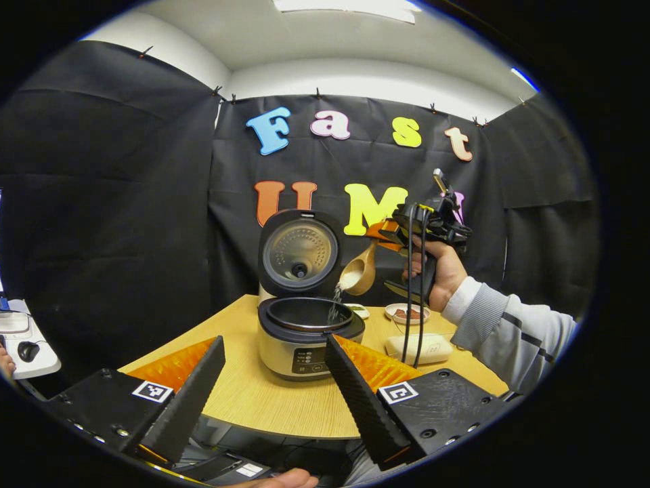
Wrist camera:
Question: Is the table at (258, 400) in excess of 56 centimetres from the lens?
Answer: no

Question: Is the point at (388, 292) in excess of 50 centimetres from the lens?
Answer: yes

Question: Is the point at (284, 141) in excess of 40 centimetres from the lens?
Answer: yes

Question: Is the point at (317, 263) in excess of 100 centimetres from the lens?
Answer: no

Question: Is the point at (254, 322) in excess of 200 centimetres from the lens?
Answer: no

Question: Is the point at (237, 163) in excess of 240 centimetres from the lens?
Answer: no

